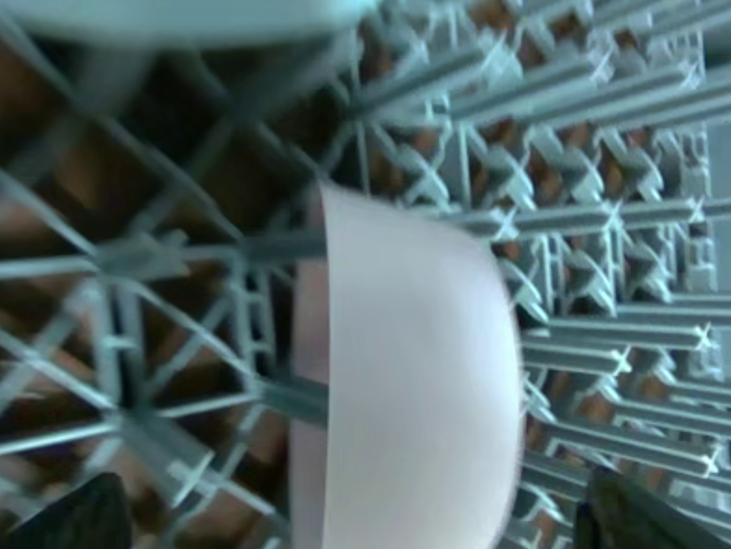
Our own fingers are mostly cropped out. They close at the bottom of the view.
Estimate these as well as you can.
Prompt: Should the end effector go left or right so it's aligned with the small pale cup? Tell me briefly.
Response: I'd say right.

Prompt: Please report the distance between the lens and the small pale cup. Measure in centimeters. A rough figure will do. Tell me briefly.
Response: Around 13 centimeters.

